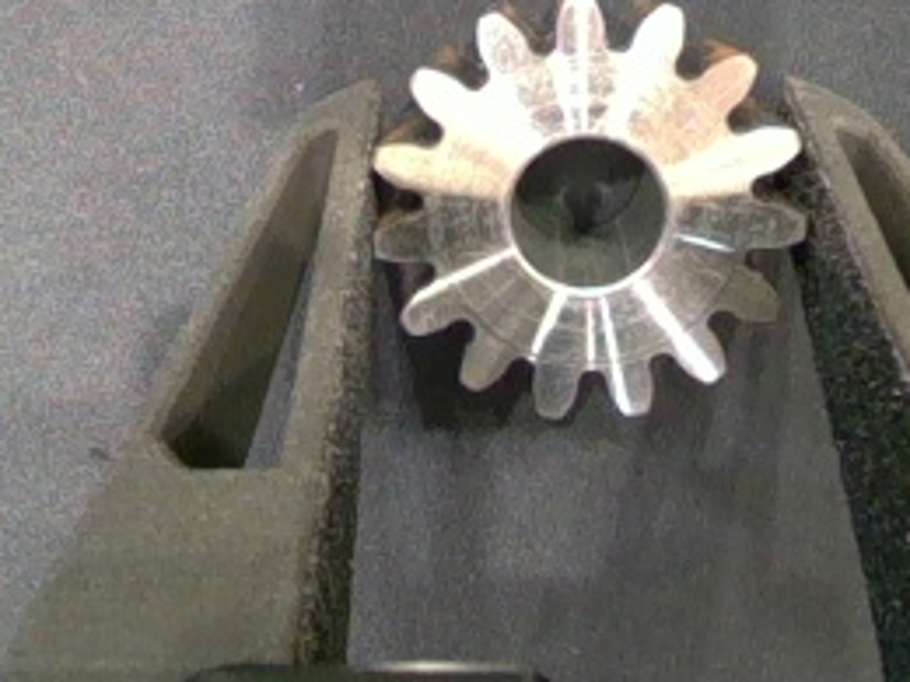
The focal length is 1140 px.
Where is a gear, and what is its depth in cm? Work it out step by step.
Location: (582, 229)
Edge pixels: (399, 211), (759, 196)
Size in pixels = √((759 - 399)² + (211 - 196)²) = 360 px
Real size ≈ 3.3 cm
Depth = focal length · real size / size in pixels = 1140 · 3.3 / 360 = 10.4 cm
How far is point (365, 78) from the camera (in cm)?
13.2
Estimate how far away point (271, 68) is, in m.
0.133
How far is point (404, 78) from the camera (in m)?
0.132
